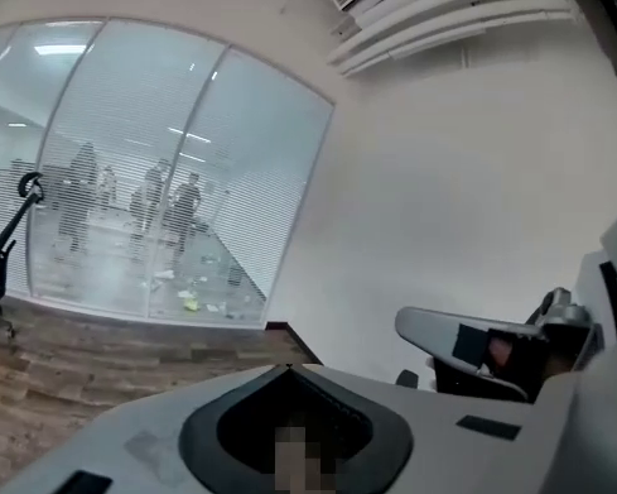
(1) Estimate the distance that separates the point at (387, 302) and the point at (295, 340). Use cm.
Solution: 98.9 cm
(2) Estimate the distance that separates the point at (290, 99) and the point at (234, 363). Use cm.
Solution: 215.0 cm
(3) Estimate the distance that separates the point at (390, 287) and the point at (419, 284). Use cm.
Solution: 18.7 cm
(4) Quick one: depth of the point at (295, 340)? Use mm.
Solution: 1690 mm
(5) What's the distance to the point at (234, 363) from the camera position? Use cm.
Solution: 113.3 cm
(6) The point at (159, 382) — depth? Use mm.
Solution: 710 mm
